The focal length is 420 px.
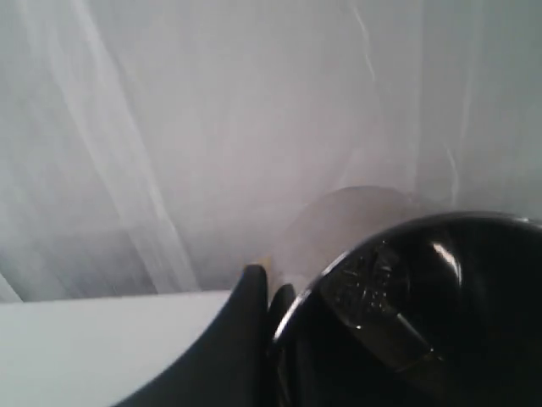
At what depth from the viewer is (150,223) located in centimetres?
50.9

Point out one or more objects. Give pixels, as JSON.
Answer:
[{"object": "steel mug", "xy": [424, 314]}]

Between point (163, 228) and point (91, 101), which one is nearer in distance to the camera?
point (91, 101)

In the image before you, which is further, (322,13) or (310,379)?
(322,13)

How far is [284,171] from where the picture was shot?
45.4 centimetres

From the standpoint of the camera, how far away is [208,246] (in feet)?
1.721

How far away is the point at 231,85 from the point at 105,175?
0.186 metres

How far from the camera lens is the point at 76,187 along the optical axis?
485mm

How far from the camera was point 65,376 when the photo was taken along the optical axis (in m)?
0.410

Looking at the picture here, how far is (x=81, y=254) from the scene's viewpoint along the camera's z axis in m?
0.548

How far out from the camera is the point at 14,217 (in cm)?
51.8

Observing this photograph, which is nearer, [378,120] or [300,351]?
[300,351]

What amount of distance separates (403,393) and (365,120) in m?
0.371

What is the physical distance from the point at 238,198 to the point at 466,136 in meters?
0.247

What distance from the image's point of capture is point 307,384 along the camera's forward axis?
0.065 metres

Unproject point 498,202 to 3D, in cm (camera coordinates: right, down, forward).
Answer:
(24.9, 1.9, 45.7)

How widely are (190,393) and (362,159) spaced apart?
0.397 meters

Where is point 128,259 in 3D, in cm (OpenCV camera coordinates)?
(-18.4, 9.8, 54.7)
